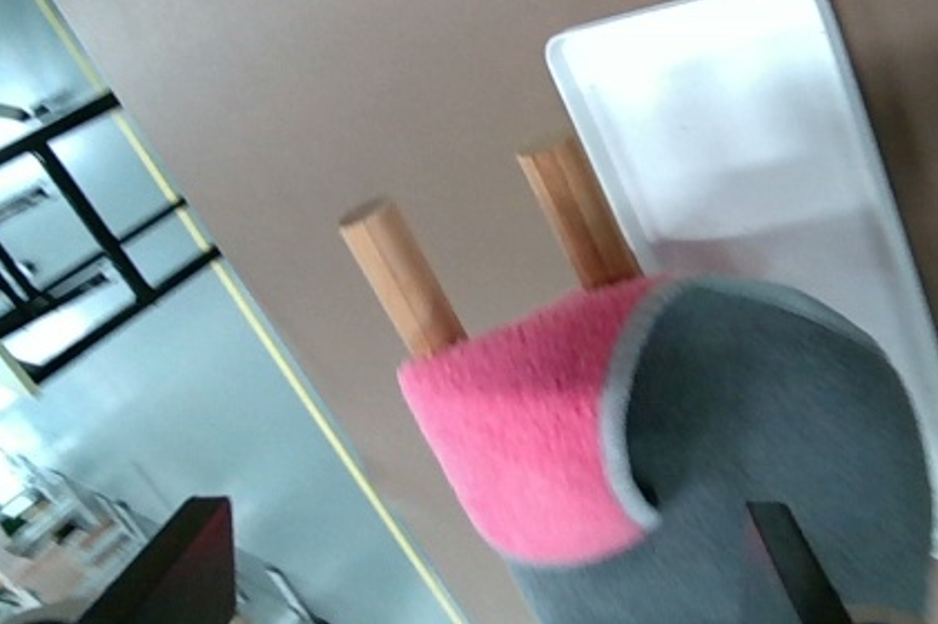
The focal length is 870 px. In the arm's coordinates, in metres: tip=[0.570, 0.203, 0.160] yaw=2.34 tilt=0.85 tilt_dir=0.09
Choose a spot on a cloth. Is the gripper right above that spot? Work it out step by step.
Cloth: at (720, 462)
Going straight down, the gripper lands at: (585, 399)
Gap right in the image ≈ 0.025 m
Gap up in the image ≈ -0.035 m
Image right, in the arm's axes = (cos(yaw), sin(yaw)) = (cos(2.34), sin(2.34)) = (-0.696, 0.718)
Image up, in the arm's axes = (-sin(yaw), cos(yaw)) = (-0.718, -0.696)
Move = gap right × image right + gap up × image up = 0.025 × (-0.696, 0.718) + (-0.035) × (-0.718, -0.696) = (0.008, 0.042) m
Target = tip + move = (0.570, 0.203) + (0.008, 0.042) = (0.578, 0.245) m
Distance to move = √(0.008² + 0.042²) = 0.043 m
Lined up (within 0.02 m)? 0.043 ≥ 0.02, so no
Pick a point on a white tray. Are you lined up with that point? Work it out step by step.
White tray: at (720, 123)
Going straight down, the gripper lands at: (585, 399)
Gap right in the image ≈ -0.025 m, ignoring height (the point only appears right of the landing spot because of the viewpoint)
Gap up in the image ≈ -0.010 m, ignoring height (the point only appears above the landing spot because of the viewpoint)
Image right, in the arm's axes = (cos(yaw), sin(yaw)) = (cos(2.34), sin(2.34)) = (-0.696, 0.718)
Image up, in the arm's axes = (-sin(yaw), cos(yaw)) = (-0.718, -0.696)
Move = gap right × image right + gap up × image up = -0.025 × (-0.696, 0.718) + (-0.010) × (-0.718, -0.696) = (0.025, -0.011) m
Target = tip + move = (0.570, 0.203) + (0.025, -0.011) = (0.595, 0.192) m
Distance to move = √(0.025² + (-0.011)²) = 0.027 m
Lined up (within 0.02 m)? 0.027 ≥ 0.02, so no
